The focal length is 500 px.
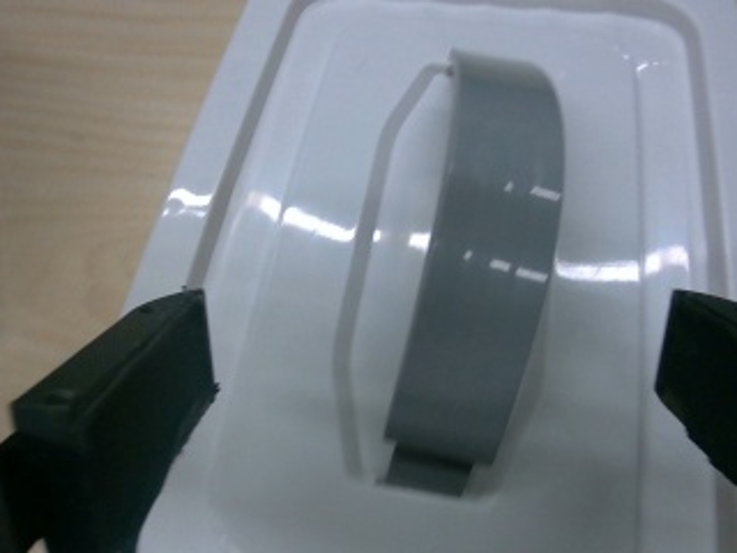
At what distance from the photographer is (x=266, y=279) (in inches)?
5.64

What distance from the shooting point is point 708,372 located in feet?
0.24

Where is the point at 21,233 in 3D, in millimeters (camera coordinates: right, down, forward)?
(-112, -14, 166)

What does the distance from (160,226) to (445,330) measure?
0.10 m

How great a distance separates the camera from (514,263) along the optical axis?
98 millimetres

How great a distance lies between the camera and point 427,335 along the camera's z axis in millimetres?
101

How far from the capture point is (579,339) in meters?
0.13

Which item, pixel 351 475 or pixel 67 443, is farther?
pixel 351 475

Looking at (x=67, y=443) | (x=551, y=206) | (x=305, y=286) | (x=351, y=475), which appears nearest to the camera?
(x=67, y=443)

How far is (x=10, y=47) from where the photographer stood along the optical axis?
19.9 cm

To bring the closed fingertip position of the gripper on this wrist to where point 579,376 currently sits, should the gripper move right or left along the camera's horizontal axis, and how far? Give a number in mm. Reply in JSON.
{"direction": "right", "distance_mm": 42}

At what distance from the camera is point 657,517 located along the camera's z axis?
0.381 ft

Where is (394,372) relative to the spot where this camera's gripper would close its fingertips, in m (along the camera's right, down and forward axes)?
(-0.007, 0.018, 0.018)

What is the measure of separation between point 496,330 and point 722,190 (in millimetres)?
92

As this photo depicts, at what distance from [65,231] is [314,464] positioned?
112 mm

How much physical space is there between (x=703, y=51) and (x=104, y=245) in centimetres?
20.1

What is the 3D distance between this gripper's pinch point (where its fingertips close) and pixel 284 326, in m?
0.04

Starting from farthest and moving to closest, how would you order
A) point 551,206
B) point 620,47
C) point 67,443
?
point 620,47, point 551,206, point 67,443

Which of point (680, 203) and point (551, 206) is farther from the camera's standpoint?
point (680, 203)

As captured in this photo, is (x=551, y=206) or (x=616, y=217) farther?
(x=616, y=217)

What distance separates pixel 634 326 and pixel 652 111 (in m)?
0.07

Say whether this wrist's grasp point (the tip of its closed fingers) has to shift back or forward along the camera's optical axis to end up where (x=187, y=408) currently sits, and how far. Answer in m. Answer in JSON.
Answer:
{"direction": "back", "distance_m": 0.031}

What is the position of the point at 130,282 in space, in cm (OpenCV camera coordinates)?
(-7.2, 0.2, 15.6)

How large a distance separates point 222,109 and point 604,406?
14.7 cm

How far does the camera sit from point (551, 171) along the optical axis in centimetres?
10.3

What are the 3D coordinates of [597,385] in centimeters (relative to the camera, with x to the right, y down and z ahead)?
(6.0, 2.9, 12.8)

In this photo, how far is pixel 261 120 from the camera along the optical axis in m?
0.17
